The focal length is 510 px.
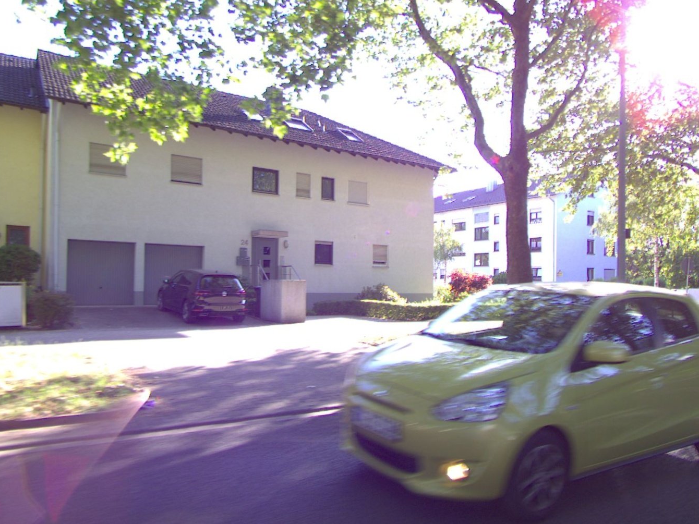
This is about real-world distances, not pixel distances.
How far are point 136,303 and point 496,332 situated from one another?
14.7 meters

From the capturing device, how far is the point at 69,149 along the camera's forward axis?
16540 millimetres

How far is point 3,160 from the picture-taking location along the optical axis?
16.7 meters

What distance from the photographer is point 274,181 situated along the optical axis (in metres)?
21.1

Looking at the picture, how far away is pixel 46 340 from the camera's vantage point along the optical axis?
9483mm

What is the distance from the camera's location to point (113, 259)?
17.5 m

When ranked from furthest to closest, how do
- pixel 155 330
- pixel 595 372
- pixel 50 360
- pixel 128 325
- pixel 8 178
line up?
pixel 8 178 > pixel 128 325 > pixel 155 330 > pixel 50 360 > pixel 595 372

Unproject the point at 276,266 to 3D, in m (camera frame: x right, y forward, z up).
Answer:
(-3.02, 20.89, -0.17)

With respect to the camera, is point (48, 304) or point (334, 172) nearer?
point (48, 304)

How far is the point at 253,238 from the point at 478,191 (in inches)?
1783

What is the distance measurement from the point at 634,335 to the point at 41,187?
61.6 ft

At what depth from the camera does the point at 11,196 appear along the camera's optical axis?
54.9 feet

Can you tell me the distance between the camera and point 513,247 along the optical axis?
1173 cm

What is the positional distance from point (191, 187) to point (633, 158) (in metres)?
16.1

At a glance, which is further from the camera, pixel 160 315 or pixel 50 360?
pixel 160 315

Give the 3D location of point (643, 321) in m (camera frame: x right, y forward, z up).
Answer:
(2.66, 4.82, -0.53)

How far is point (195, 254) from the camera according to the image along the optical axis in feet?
63.2

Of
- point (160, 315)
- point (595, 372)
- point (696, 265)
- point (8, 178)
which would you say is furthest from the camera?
point (696, 265)

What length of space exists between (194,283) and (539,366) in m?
11.6

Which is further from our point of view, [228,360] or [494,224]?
[494,224]

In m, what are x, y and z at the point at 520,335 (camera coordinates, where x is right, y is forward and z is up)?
(1.38, 4.25, -0.58)

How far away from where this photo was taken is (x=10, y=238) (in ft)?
55.3

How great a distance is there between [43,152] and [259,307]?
9.22 meters
